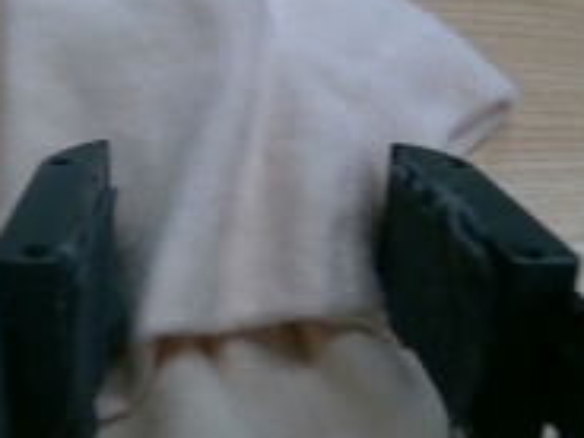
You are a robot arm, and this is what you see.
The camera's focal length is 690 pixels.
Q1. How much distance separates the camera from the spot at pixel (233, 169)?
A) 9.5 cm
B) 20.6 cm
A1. A) 9.5 cm

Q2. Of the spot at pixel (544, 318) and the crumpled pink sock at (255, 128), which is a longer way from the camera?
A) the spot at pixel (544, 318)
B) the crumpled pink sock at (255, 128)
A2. B) the crumpled pink sock at (255, 128)

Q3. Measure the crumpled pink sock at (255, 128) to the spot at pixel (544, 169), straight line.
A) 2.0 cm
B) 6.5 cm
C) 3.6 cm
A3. B) 6.5 cm

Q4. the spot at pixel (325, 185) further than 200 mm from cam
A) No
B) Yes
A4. A) No

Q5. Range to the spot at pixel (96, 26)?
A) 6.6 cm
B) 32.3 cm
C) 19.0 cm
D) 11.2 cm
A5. D) 11.2 cm

